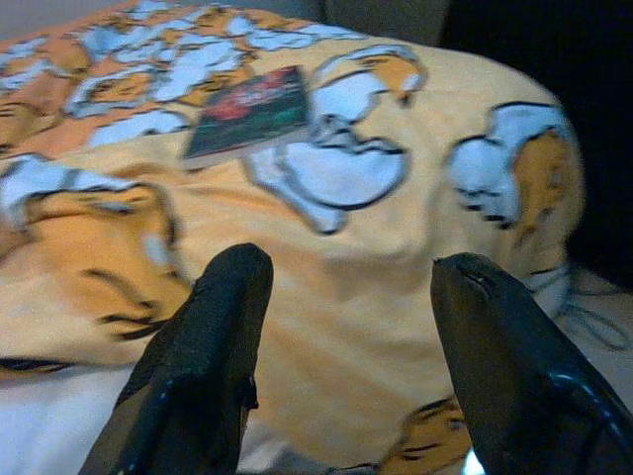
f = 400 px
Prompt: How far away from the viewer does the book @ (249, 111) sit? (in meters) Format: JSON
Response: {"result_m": 0.460}

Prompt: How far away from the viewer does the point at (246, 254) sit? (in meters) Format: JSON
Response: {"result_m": 0.098}

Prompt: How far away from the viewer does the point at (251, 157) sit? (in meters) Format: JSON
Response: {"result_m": 0.383}

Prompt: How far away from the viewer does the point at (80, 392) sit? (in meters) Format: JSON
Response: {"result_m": 0.272}

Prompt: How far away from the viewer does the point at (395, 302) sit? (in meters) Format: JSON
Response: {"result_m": 0.342}

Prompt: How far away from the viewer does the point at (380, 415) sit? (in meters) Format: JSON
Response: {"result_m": 0.341}

